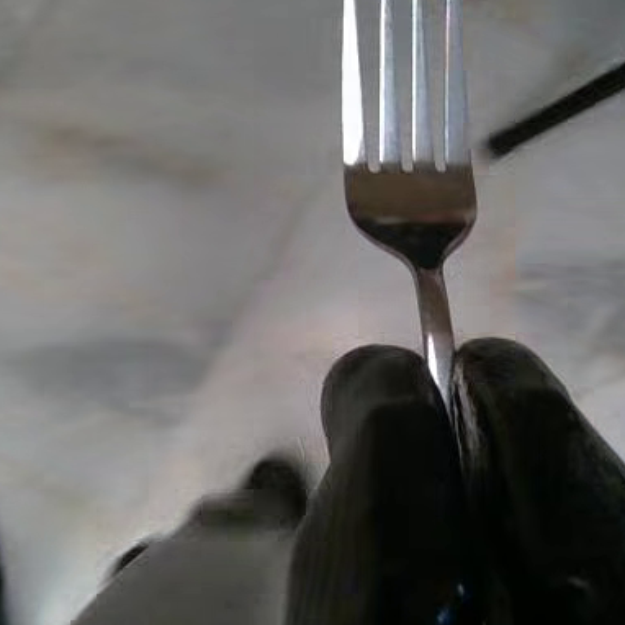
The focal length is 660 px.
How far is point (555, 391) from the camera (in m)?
0.076
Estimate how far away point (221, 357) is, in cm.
63.7
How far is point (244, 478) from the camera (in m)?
0.637
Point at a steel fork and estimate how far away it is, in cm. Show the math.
Position in the image: (409, 195)
Opposite edges: (346, 189), (474, 183)
Apparent size = √((474 − 346)² + (189 − 183)²) = 128 px
True size ≈ 2.3 cm
Distance = focal length × true size / apparent size = 660 × 2.3 / 128 = 11.9 cm
